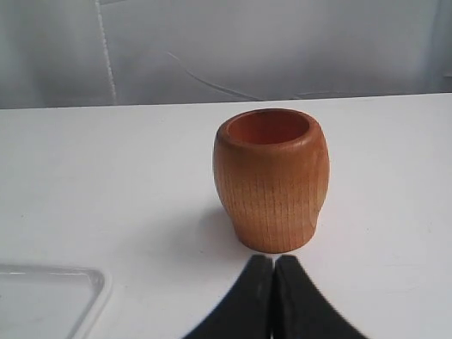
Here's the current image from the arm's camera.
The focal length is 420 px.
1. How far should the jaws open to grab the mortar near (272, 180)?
Approx. 99 mm
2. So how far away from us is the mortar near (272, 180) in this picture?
Approx. 341 mm
